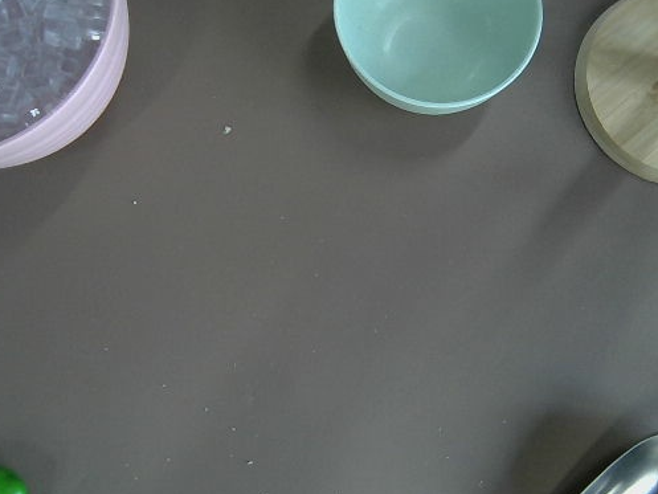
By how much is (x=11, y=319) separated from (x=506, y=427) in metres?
0.341

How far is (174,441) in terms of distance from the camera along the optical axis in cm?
40.6

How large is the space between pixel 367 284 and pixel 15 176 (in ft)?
0.843

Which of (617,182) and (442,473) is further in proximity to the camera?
(617,182)

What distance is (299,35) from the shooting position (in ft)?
1.487

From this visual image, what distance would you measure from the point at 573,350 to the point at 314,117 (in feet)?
0.798

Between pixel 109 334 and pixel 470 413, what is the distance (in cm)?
24.9

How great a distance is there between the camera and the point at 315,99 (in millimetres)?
444

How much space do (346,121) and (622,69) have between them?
0.201 meters

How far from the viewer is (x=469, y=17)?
0.433m

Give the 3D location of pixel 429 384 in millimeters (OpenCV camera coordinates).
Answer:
(68, 93, 406)

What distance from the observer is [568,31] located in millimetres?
447

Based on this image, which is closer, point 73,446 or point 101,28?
point 101,28

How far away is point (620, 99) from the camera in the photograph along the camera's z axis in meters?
0.425

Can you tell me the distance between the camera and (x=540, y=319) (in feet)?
1.347

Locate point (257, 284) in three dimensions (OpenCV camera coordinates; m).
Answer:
(-0.049, 0.026, 0.422)

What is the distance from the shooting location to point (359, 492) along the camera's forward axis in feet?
1.299

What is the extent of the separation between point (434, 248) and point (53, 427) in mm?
281

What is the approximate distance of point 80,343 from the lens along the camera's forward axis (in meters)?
0.420

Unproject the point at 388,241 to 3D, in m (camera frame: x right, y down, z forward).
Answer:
(0.042, -0.004, 0.424)

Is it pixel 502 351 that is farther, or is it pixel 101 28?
pixel 502 351
